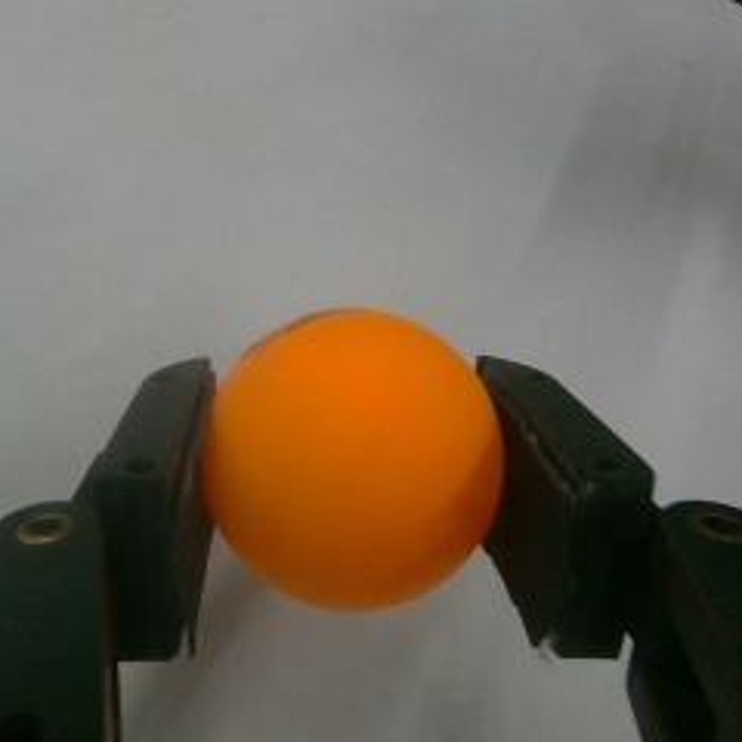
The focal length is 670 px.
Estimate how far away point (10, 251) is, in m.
0.16
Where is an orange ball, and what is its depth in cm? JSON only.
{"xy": [353, 456], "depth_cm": 6.9}
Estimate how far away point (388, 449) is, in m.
0.07
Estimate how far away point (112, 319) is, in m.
0.15
